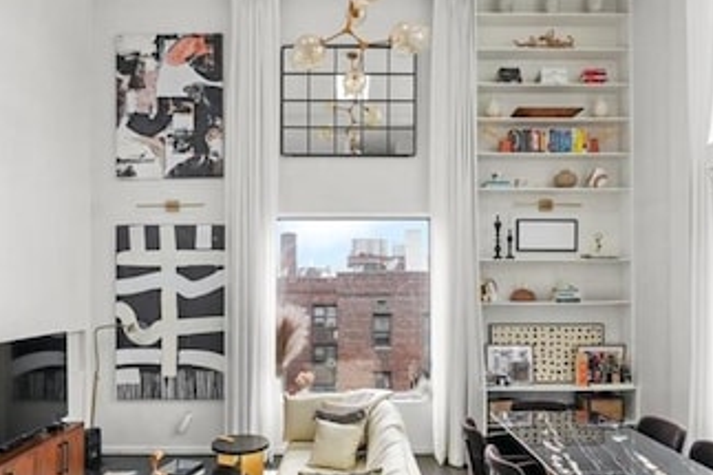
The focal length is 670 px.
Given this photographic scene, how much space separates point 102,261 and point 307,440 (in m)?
2.69

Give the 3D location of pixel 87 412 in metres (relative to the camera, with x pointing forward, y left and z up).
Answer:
(6.24, 2.55, -1.66)

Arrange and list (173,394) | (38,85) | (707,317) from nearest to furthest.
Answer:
1. (707,317)
2. (38,85)
3. (173,394)

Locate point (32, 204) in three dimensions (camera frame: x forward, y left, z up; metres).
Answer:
(5.23, 2.52, 0.25)

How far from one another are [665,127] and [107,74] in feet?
16.7

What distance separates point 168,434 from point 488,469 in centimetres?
373

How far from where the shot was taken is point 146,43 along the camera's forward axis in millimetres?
6637

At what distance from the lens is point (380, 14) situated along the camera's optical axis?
21.7 ft

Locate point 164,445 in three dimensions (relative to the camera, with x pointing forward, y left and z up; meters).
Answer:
(6.38, 1.86, -2.02)

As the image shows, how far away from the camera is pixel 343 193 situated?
6.52 metres

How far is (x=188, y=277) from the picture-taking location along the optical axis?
646 cm

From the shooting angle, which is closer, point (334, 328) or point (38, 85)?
point (38, 85)

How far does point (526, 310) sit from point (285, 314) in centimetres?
232

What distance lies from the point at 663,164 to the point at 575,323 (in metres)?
1.67

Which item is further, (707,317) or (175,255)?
(175,255)

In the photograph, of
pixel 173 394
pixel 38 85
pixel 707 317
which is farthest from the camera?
pixel 173 394

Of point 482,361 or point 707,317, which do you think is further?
point 482,361

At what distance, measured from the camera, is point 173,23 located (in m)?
6.64

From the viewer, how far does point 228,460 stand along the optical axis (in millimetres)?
5035

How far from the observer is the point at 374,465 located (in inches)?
168

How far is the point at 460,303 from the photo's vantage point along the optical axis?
614 centimetres

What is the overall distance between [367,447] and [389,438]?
574 mm

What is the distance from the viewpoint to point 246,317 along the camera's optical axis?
622 centimetres
